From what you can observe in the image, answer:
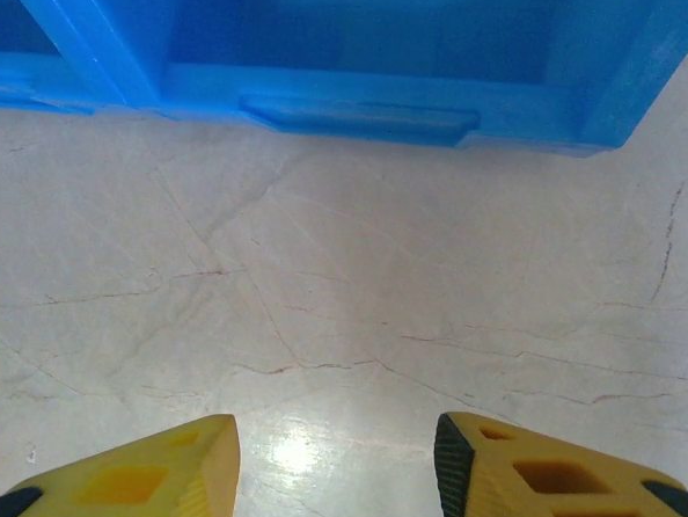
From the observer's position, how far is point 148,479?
2.71 inches

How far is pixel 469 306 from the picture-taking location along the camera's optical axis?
192mm

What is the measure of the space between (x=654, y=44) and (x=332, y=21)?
0.126 metres

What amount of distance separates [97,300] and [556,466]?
22.3 centimetres

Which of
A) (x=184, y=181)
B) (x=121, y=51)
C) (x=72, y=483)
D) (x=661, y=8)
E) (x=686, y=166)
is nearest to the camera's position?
(x=72, y=483)

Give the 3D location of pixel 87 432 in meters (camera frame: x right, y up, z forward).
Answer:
(-0.138, -0.094, 0.237)

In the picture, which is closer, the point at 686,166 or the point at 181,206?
the point at 686,166

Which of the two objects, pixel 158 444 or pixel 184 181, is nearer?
pixel 158 444

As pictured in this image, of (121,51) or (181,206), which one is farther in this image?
(181,206)

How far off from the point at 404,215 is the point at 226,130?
0.291 ft

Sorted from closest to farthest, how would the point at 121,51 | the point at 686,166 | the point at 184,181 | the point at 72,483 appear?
the point at 72,483 → the point at 121,51 → the point at 686,166 → the point at 184,181

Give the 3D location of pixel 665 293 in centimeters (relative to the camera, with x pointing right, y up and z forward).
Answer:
(12.4, -1.4, 17.7)

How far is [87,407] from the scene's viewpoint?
0.235 m

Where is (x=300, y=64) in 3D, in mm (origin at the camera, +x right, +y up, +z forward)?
(-18, 82, 193)

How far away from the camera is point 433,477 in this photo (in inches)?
7.98

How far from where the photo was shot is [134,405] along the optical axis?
229mm

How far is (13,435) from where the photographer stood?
0.247 metres

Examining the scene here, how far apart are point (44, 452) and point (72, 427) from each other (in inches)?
1.03

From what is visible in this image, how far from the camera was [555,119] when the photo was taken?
0.419ft

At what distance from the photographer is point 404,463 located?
0.204m

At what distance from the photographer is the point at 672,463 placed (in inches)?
7.21

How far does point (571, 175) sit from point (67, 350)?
25.4cm

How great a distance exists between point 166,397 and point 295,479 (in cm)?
7.6
